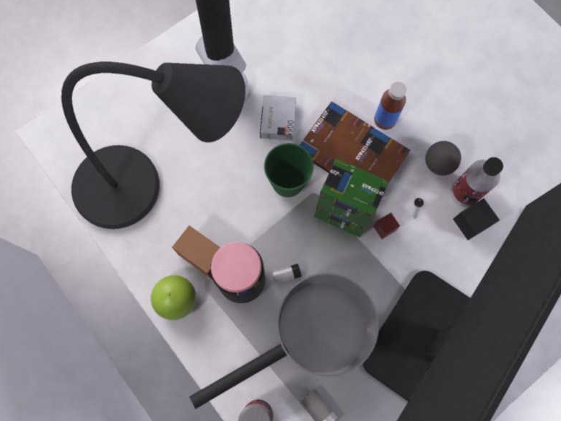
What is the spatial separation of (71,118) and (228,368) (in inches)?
20.07

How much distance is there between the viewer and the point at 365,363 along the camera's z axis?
101.1cm

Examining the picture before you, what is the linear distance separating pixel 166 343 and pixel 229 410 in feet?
2.199

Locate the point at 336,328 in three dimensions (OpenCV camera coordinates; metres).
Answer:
(0.102, 0.214, 1.033)

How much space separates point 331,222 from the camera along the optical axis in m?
1.070

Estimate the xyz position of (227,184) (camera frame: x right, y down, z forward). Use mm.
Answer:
(-104, -51, 1110)

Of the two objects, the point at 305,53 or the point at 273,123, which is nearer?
the point at 273,123

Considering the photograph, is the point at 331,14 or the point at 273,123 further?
the point at 331,14

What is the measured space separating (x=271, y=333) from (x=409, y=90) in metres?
0.562

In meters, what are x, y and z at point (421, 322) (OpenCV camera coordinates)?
(0.255, 0.203, 1.031)

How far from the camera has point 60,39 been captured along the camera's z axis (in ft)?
6.180

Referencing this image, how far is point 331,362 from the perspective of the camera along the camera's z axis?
101.8 cm

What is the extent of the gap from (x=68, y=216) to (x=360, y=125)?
1.014m

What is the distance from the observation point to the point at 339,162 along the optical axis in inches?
37.32

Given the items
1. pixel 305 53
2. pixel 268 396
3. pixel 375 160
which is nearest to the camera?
pixel 268 396

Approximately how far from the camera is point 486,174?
970 mm

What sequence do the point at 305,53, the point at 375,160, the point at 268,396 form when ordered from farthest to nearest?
the point at 305,53
the point at 375,160
the point at 268,396

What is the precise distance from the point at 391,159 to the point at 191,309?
1.559 feet

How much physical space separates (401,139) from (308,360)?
0.468 metres

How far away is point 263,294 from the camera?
105.3cm

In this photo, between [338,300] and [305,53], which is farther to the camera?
[305,53]

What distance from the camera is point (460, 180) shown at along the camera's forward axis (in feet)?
3.443

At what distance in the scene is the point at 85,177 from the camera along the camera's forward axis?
3.586 feet
